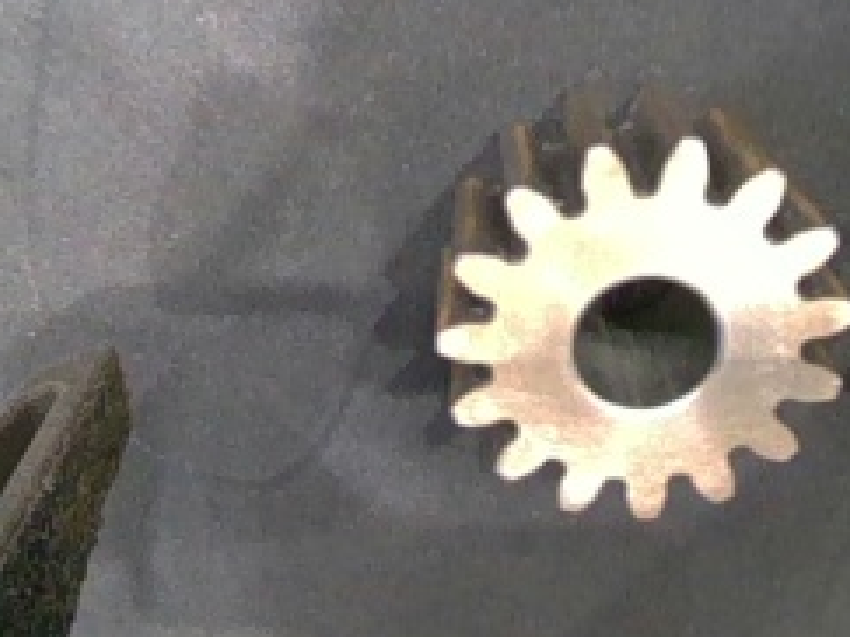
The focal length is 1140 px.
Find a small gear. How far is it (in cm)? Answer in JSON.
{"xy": [680, 225], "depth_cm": 10.6}
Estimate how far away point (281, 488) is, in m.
0.151
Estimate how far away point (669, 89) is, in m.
0.126
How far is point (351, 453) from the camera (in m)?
0.149
